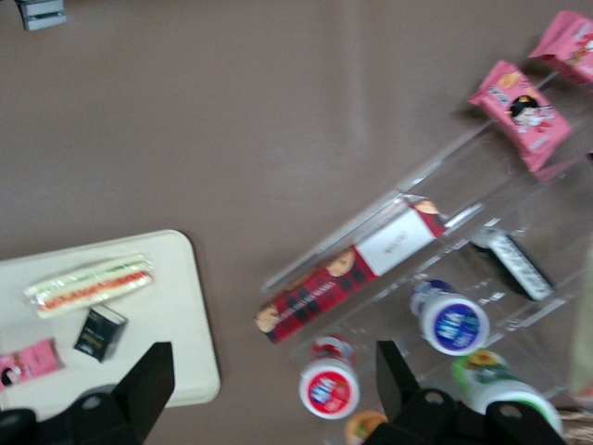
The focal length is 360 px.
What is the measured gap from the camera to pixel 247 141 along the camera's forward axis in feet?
1.680

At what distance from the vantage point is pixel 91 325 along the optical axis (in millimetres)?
530

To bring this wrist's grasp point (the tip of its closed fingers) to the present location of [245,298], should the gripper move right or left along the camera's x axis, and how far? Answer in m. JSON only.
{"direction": "left", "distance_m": 0.072}

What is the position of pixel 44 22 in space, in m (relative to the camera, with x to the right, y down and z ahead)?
(-0.386, -0.303, 0.535)

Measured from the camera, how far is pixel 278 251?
1.694 ft

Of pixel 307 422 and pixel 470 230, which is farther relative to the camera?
pixel 307 422

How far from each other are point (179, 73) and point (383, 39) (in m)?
0.293

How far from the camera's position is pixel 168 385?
0.135 metres

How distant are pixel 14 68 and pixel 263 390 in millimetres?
628

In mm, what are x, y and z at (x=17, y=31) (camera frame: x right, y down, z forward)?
(-436, -294, 546)

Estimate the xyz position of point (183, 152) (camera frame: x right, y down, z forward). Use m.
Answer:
(-0.172, -0.104, 0.525)

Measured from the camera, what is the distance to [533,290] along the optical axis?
1.122ft

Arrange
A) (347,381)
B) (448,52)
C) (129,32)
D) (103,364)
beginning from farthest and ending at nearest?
1. (103,364)
2. (129,32)
3. (448,52)
4. (347,381)

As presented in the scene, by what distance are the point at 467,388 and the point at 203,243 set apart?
38.2cm

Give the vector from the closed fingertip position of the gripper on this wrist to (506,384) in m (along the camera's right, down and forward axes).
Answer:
(0.172, 0.074, 0.124)

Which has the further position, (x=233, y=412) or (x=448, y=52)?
(x=233, y=412)

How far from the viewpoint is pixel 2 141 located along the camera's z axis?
1.842 ft

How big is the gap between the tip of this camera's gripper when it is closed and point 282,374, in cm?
40.9

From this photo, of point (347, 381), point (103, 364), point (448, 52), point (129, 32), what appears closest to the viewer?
point (347, 381)

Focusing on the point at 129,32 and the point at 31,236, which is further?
the point at 31,236

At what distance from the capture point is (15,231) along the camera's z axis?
569mm

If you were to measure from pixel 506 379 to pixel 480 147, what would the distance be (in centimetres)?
30.3

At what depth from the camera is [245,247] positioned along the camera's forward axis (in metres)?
0.522

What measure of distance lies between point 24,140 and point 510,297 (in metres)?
0.756

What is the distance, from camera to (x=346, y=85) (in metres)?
0.490

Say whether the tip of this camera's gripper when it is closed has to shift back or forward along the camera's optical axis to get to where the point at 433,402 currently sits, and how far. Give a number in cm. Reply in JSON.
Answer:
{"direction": "back", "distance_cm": 6.1}

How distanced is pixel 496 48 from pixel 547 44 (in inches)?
2.62
